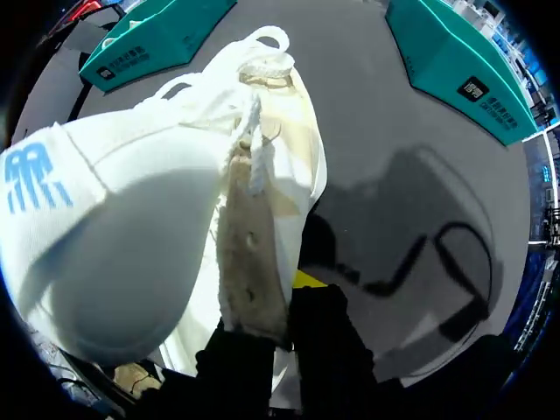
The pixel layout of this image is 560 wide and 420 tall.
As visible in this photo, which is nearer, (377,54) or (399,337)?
(399,337)

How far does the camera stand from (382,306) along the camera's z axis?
19.0 centimetres

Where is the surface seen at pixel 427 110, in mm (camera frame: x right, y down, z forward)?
(235, -149, 209)

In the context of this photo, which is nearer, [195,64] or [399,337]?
[399,337]

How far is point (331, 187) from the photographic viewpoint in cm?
21.1

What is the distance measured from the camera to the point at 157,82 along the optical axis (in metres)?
0.25

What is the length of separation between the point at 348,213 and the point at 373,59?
0.27 m

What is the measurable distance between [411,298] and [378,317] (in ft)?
0.18

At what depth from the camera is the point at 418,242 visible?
19.5 centimetres

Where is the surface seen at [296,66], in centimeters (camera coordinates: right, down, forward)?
(1.8, -20.6, 22.9)

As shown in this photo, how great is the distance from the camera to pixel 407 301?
0.614 feet

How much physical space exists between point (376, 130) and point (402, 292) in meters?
0.22

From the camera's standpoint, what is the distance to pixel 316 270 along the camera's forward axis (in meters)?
0.20

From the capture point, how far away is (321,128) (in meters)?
0.22

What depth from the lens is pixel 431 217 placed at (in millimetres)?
196

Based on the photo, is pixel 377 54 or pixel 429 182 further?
pixel 377 54

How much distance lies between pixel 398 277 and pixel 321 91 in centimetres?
27.2
